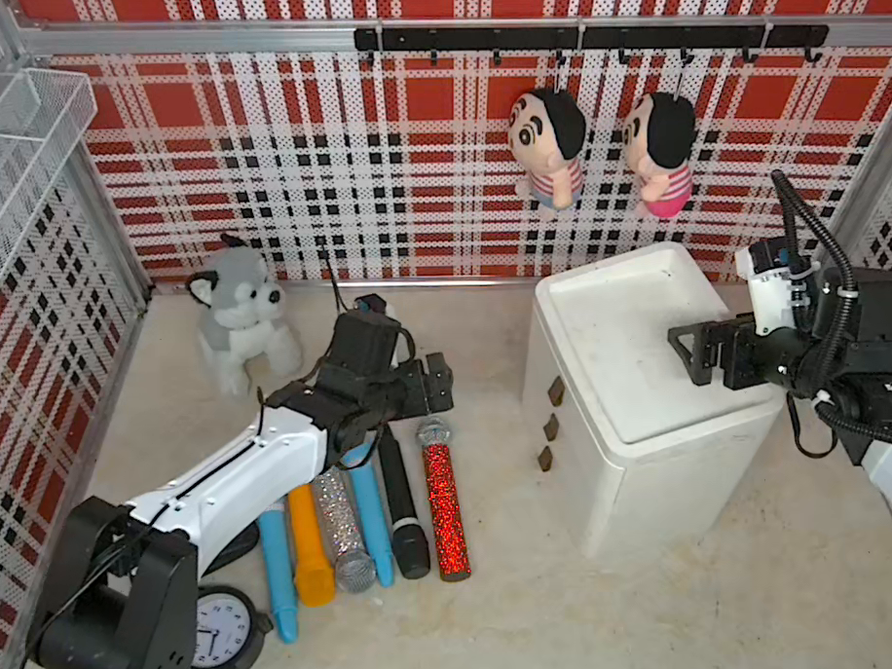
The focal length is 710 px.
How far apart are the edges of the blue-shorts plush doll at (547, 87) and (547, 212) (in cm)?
16.6
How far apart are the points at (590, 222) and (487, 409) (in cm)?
38.4
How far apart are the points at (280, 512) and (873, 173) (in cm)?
99.4
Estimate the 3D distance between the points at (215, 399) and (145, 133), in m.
0.404
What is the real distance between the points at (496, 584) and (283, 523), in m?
0.287
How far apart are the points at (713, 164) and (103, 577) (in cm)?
99.6
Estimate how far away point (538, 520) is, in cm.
95.8
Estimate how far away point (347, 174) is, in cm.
111.7
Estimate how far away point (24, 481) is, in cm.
95.2
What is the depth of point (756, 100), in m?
1.029
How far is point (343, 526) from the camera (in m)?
0.912
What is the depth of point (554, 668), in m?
0.839
